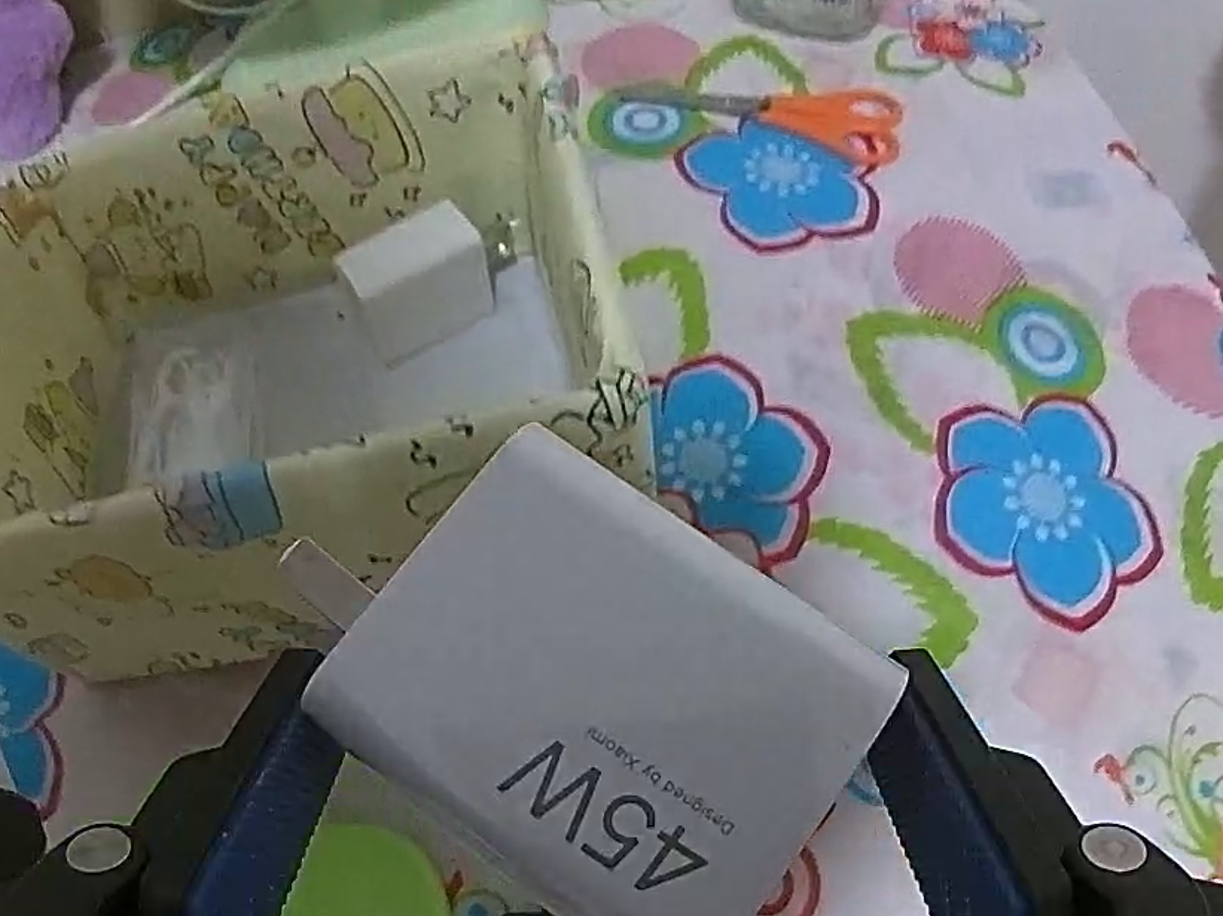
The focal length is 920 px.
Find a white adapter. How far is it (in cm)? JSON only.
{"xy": [600, 695], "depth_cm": 9.6}
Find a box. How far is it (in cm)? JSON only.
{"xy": [228, 198], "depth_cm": 28.9}
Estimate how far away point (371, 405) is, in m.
0.31
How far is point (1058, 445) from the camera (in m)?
0.29
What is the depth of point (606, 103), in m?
0.40
